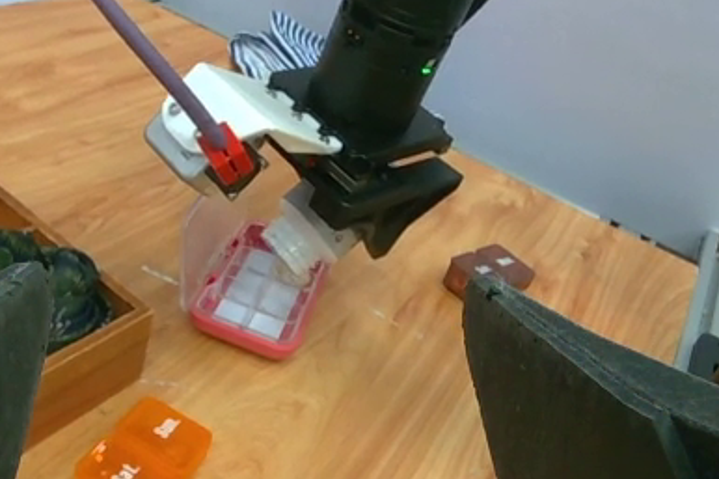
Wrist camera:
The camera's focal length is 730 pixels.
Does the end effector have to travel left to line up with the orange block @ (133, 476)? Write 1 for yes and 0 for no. 1
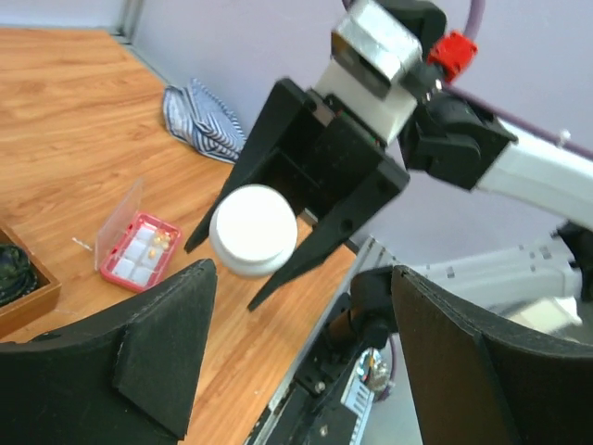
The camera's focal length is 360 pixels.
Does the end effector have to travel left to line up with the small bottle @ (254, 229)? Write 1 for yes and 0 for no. 1
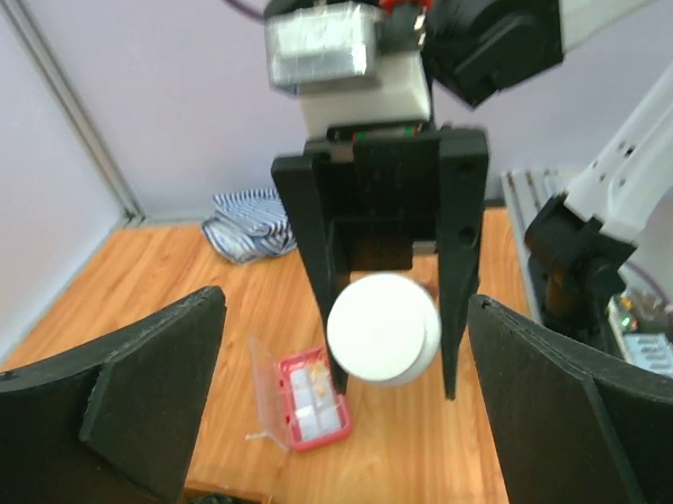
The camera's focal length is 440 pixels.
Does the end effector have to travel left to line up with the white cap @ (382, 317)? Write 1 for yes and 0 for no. 0
